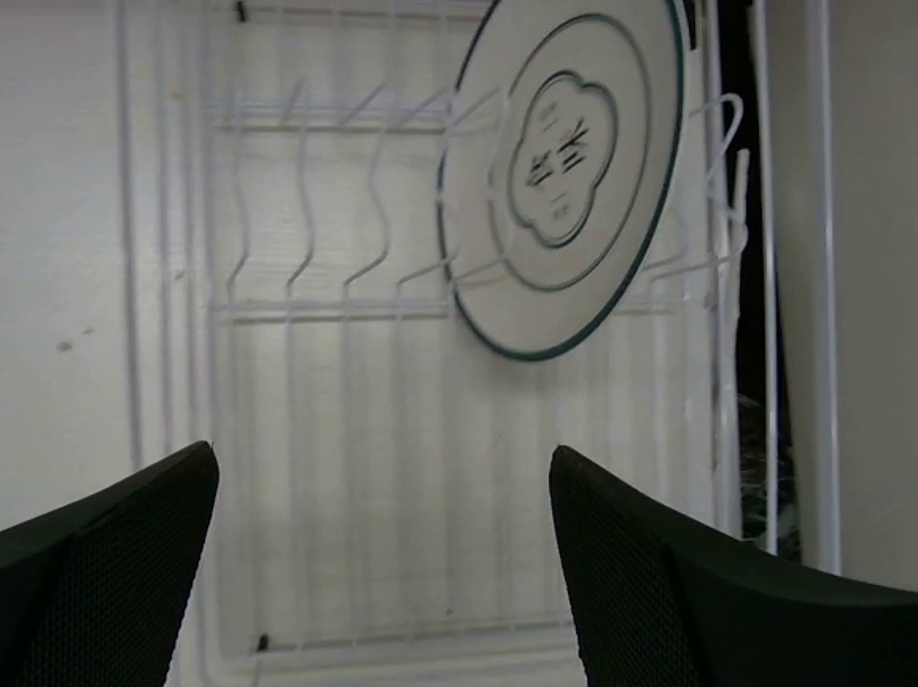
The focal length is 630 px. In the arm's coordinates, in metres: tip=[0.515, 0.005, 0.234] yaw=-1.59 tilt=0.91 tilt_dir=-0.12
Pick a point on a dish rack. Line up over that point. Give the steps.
Dish rack: at (382, 579)
Going straight down, the gripper lands at: (353, 424)
Gap right in the image ~ 0.018 m
Gap up in the image ~ -0.093 m
Image right, in the arm's axes = (cos(yaw), sin(yaw)) = (cos(-1.59), sin(-1.59)) = (-0.019, -1.000)
Image up, in the arm's axes = (-sin(yaw), cos(yaw)) = (1.000, -0.019)
Move = gap right * image right + gap up * image up = 0.018 * (-0.019, -1.000) + (-0.093) * (1.000, -0.019) = (-0.093, -0.016) m
New position = tip + move = (0.515, 0.005) + (-0.093, -0.016) = (0.422, -0.011) m
Length of the move = sqrt((-0.093)**2 + (-0.016)**2) = 0.094 m
Lined up before the move (within 0.02 m)? 0.094 >= 0.02, so no
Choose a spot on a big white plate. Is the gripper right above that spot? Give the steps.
Big white plate: at (556, 174)
Going straight down, the gripper lands at: (353, 424)
Gap right in the image ~ 0.084 m
Gap up in the image ~ 0.114 m
Image right, in the arm's axes = (cos(yaw), sin(yaw)) = (cos(-1.59), sin(-1.59)) = (-0.019, -1.000)
Image up, in the arm's axes = (-sin(yaw), cos(yaw)) = (1.000, -0.019)
Move = gap right * image right + gap up * image up = 0.084 * (-0.019, -1.000) + 0.114 * (1.000, -0.019) = (0.112, -0.086) m
New position = tip + move = (0.515, 0.005) + (0.112, -0.086) = (0.627, -0.081) m
Length of the move = sqrt(0.112**2 + (-0.086)**2) = 0.141 m
Lined up (within 0.02 m)? 0.141 >= 0.02, so no
